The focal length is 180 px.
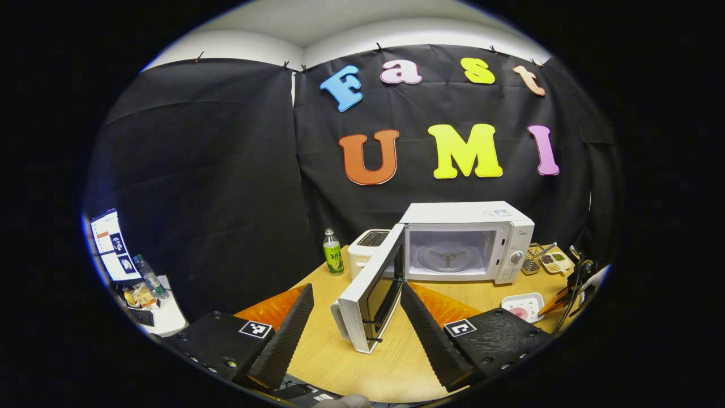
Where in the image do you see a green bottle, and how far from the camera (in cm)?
[333,253], 59.0 cm

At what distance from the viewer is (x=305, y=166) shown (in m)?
0.894

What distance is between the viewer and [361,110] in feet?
2.657

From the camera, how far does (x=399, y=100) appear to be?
74.5 centimetres

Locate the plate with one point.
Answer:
(524, 306)

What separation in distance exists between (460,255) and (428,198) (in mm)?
347

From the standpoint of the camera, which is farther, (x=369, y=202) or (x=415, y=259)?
(x=369, y=202)

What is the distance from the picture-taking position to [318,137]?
87.4cm

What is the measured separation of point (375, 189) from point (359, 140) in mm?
288

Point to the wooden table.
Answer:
(340, 351)

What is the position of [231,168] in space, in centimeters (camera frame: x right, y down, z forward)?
(-58.3, -19.4, 64.5)

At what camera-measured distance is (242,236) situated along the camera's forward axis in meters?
0.700

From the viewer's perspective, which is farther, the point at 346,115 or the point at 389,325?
the point at 346,115

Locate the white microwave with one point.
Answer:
(464, 249)

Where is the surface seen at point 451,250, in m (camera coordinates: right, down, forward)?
(0.330, 0.184, 0.590)

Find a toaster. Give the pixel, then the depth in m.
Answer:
(365, 249), 0.518 m

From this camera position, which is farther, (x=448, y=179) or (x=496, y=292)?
(x=448, y=179)

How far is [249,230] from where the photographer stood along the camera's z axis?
0.726 metres

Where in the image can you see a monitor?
[110, 246]

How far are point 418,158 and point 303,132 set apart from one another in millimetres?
621

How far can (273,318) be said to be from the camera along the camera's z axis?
0.083 meters

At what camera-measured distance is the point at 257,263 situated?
753mm

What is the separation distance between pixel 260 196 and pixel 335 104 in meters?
0.678
